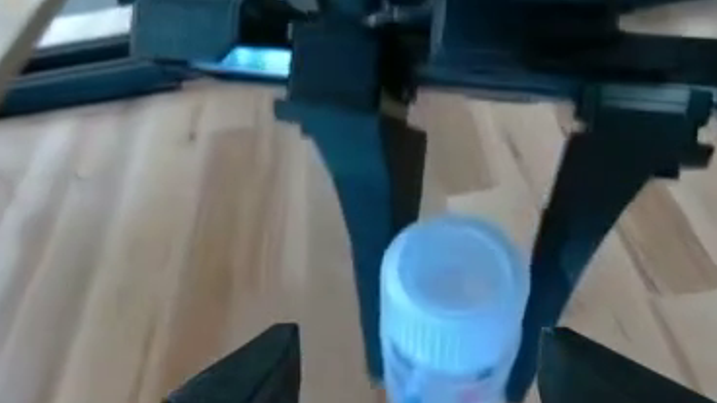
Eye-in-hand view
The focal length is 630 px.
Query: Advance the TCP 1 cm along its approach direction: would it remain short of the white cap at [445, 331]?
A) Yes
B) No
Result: A
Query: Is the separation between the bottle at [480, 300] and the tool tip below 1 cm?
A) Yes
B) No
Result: B
